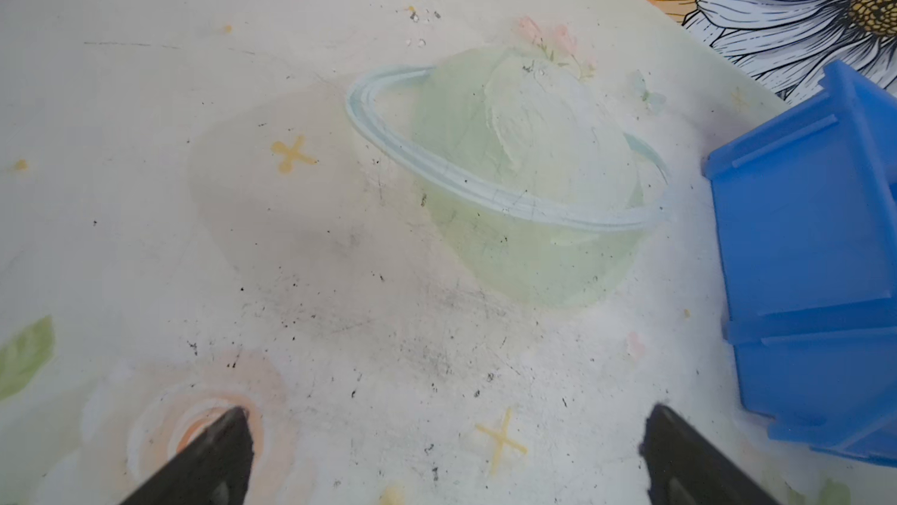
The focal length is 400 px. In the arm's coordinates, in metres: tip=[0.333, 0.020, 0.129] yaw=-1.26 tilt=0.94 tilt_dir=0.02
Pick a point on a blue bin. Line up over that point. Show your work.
Blue bin: at (859, 280)
Going straight down, the gripper lands at: (355, 418)
Error right in the image ≈ 0.275 m
Error up in the image ≈ 0.066 m
Image right, in the arm's axes = (cos(yaw), sin(yaw)) = (cos(-1.26), sin(-1.26)) = (0.306, -0.952)
Image up, in the arm's axes = (-sin(yaw), cos(yaw)) = (0.952, 0.306)
Move = error right · image right + error up · image up = 0.275 · (0.306, -0.952) + 0.066 · (0.952, 0.306) = (0.147, -0.242) m
Target = tip + move = (0.333, 0.020) + (0.147, -0.242) = (0.480, -0.222) m
Length of the move = √(0.147² + (-0.242)²) = 0.283 m
Lined up before the move (within 0.02 m)? 0.283 ≥ 0.02, so no
